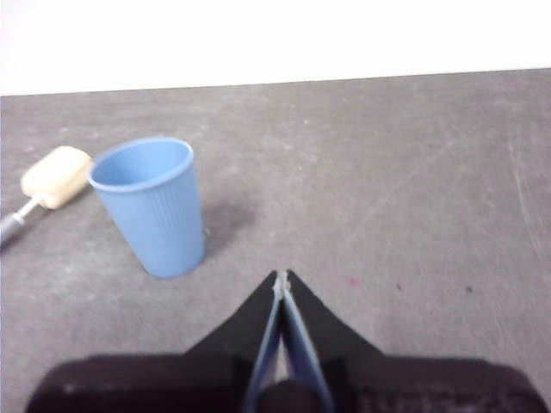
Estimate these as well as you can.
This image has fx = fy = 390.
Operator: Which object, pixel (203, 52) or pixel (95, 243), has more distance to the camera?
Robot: Pixel (203, 52)
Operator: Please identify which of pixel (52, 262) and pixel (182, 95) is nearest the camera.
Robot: Pixel (52, 262)
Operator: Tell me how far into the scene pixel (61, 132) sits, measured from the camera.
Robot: 644 millimetres
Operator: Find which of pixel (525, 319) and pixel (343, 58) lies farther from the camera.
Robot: Pixel (343, 58)
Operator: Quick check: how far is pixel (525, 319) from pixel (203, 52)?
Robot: 661 millimetres
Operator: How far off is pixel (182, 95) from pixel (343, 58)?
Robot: 305 millimetres
